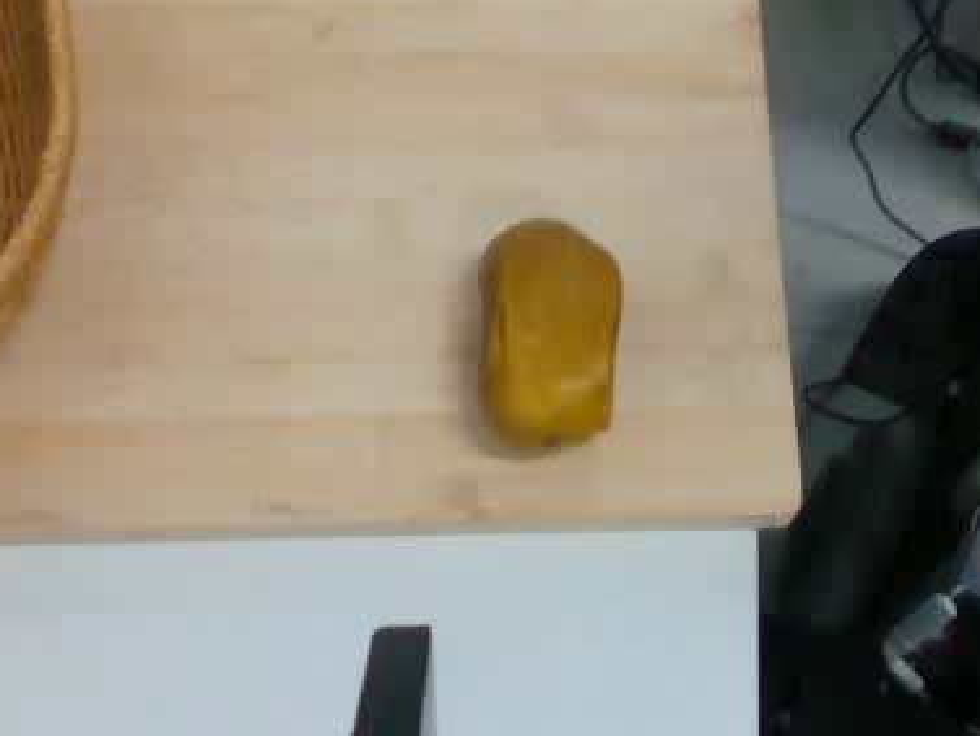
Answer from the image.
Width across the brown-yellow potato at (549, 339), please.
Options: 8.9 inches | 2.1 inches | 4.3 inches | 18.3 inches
2.1 inches
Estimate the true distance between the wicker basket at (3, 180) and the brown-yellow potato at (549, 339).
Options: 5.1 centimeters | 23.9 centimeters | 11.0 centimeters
23.9 centimeters
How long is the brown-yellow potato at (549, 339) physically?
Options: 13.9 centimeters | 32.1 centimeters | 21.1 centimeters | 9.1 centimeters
9.1 centimeters
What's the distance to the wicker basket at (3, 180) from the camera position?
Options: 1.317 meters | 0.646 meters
0.646 meters
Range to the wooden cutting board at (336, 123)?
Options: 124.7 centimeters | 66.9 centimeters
66.9 centimeters
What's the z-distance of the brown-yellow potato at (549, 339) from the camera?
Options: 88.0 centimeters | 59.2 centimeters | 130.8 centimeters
59.2 centimeters
